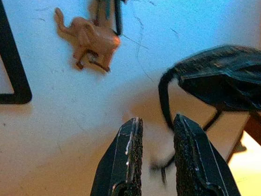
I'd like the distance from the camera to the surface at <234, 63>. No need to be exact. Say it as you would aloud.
nine centimetres
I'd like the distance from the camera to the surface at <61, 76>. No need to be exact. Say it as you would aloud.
thirteen centimetres
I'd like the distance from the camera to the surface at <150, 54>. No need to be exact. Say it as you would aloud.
fourteen centimetres
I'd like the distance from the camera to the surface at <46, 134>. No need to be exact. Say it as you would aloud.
sixteen centimetres
